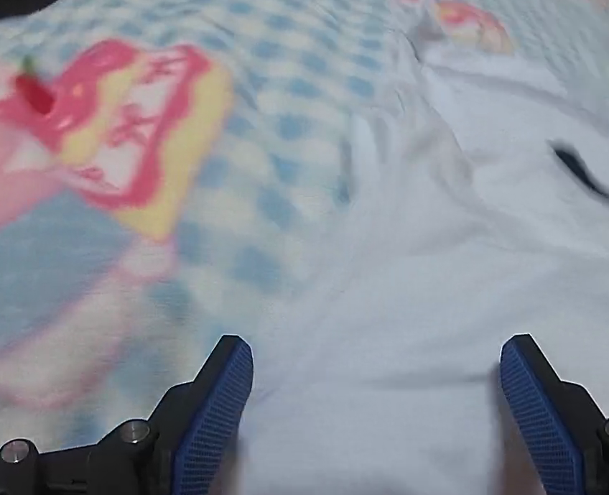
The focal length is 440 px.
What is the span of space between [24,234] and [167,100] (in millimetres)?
93

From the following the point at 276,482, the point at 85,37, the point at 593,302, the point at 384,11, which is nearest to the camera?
the point at 276,482

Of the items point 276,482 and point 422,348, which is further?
point 422,348

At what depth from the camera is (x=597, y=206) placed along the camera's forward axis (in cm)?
20.0

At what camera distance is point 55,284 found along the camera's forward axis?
11.1 cm

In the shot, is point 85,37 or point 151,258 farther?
point 85,37

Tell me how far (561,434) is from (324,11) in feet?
0.94

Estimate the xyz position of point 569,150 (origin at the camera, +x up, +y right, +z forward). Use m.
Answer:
(0.056, 0.152, 0.219)

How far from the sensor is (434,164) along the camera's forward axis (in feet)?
0.57

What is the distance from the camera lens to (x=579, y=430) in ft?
0.22

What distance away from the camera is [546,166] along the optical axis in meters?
0.21

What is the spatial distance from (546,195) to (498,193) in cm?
3.0

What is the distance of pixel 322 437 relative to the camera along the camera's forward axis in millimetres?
110

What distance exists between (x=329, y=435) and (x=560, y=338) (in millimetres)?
91

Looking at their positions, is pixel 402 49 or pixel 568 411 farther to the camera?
pixel 402 49

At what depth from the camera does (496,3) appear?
0.41 metres

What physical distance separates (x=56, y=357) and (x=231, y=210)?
8.0 centimetres

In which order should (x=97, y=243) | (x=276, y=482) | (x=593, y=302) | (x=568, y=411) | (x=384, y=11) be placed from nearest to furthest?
(x=568, y=411) → (x=276, y=482) → (x=97, y=243) → (x=593, y=302) → (x=384, y=11)

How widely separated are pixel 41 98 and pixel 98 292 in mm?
126

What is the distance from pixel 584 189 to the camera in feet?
0.68

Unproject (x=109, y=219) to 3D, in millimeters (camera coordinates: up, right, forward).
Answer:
(8, -63, 133)

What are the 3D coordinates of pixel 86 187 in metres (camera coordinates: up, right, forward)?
(0.020, -0.076, 0.140)

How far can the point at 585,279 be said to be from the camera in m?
0.16
